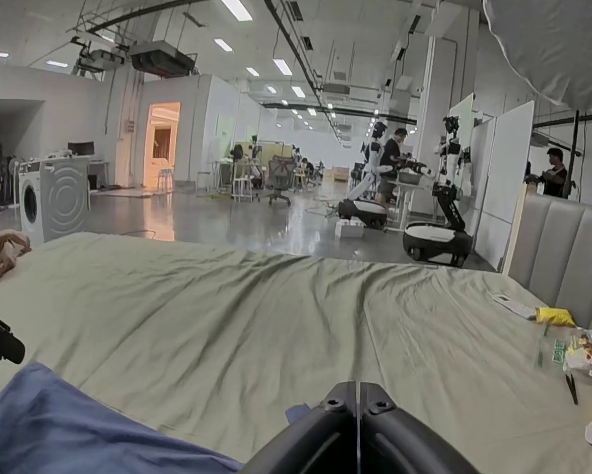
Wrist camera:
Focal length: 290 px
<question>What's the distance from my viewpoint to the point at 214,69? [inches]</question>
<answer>269.8</answer>
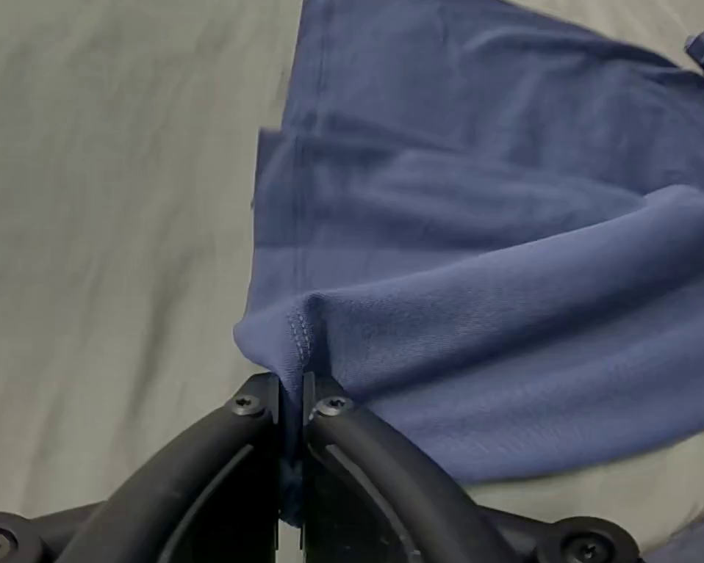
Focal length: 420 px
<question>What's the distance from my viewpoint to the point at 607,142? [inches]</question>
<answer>8.9</answer>
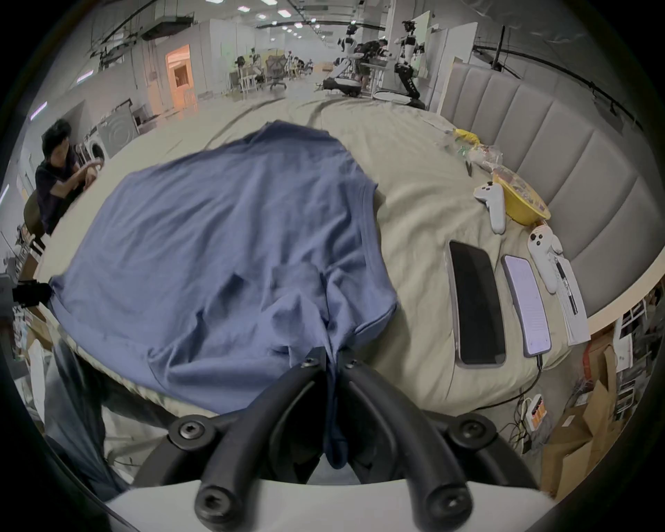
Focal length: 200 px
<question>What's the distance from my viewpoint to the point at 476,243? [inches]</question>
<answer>10.0</answer>
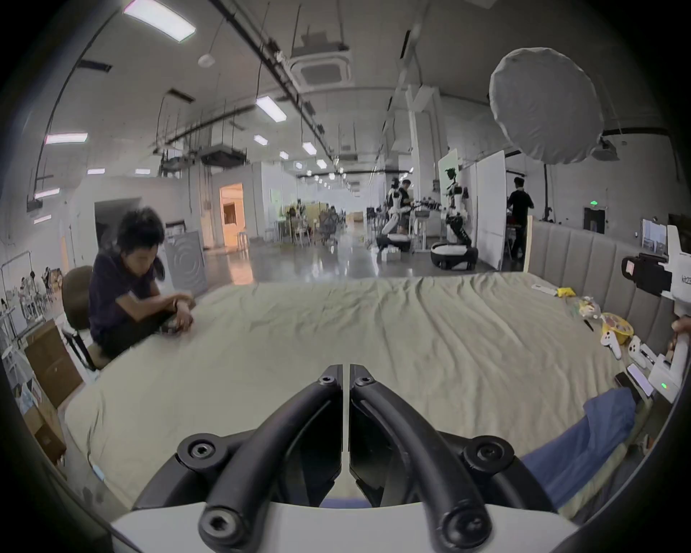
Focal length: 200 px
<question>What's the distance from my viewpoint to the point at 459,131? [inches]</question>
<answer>202.2</answer>
